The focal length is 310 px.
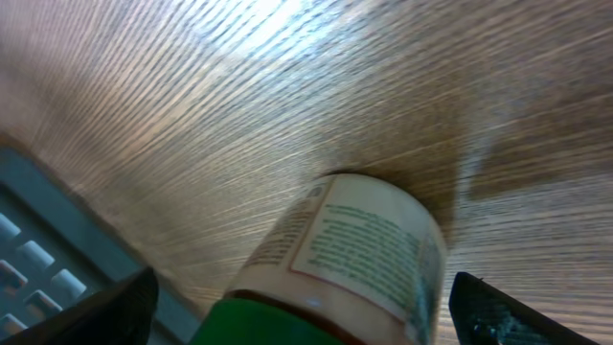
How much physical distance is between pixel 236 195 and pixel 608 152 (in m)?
0.146

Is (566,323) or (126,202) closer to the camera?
(566,323)

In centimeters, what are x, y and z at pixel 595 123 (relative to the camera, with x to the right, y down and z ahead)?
(7.4, -1.2, 7.8)

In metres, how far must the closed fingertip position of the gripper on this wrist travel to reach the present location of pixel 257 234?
0.090

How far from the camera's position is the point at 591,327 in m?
0.114

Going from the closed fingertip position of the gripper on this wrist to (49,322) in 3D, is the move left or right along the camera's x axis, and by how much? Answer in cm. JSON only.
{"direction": "left", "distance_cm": 5.1}

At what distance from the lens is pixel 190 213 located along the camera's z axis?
203 mm

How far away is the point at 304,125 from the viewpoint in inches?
4.70

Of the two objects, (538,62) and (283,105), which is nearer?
(538,62)

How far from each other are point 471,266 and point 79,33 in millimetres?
205

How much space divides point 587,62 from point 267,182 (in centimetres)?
11.8

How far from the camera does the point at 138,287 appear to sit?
85 millimetres

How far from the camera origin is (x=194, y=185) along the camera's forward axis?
0.591 ft

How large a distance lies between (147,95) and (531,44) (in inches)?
6.02

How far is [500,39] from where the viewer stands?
0.251 ft

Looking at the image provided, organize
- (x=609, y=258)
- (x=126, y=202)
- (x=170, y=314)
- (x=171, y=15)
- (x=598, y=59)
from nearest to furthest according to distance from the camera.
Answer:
1. (x=598, y=59)
2. (x=609, y=258)
3. (x=171, y=15)
4. (x=126, y=202)
5. (x=170, y=314)

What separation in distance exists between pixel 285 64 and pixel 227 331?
0.273ft

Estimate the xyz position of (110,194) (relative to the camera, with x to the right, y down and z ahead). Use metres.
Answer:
(-0.153, 0.018, 0.245)

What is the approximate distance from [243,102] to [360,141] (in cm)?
5.0

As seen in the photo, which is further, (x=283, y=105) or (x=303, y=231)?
(x=283, y=105)

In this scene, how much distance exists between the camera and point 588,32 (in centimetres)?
6.9

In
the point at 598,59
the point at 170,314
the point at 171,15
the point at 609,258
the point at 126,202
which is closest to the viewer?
the point at 598,59

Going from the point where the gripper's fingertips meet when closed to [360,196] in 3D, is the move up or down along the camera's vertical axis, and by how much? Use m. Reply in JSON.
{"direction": "up", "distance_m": 0.027}

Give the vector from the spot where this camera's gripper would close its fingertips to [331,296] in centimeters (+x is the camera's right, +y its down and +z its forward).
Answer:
(0.7, -0.4, -1.9)

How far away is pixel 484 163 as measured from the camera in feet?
0.316

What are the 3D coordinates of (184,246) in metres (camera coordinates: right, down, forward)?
(-0.092, 0.058, 0.238)

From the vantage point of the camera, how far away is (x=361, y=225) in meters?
0.092
